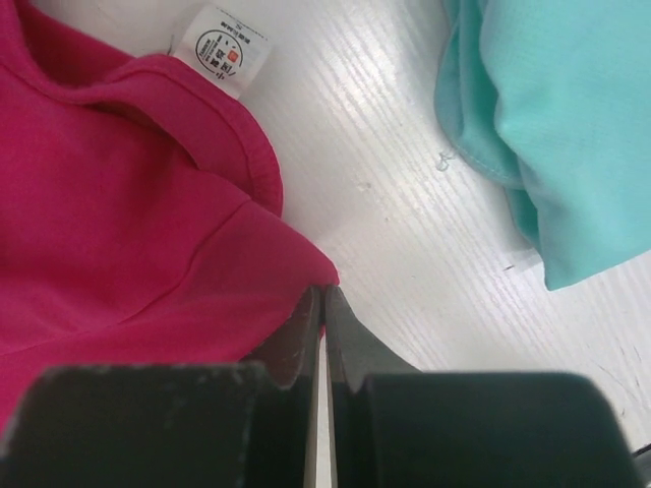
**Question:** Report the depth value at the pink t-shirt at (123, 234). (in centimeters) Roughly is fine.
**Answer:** It's roughly 15 centimeters from the lens.

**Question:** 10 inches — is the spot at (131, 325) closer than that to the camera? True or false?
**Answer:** true

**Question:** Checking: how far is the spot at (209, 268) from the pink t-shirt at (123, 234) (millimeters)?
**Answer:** Around 36 millimeters, point to point.

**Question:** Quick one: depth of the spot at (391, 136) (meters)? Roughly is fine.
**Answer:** 0.16 meters or so.

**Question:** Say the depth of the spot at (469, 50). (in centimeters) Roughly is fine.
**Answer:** Roughly 13 centimeters.

